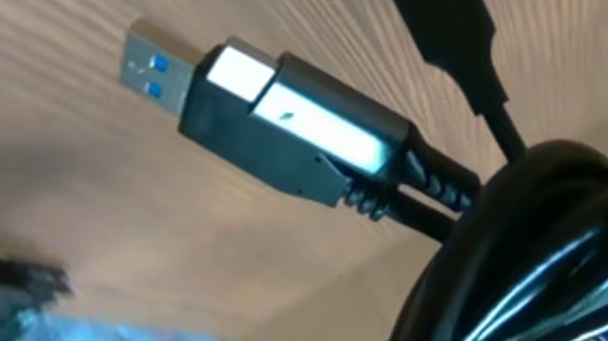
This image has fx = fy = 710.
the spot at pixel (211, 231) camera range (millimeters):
617
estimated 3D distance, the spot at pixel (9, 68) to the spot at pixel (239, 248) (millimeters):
347
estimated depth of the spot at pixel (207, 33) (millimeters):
398
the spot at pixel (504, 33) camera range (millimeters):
536
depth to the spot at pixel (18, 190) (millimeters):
451
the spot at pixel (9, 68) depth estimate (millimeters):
361
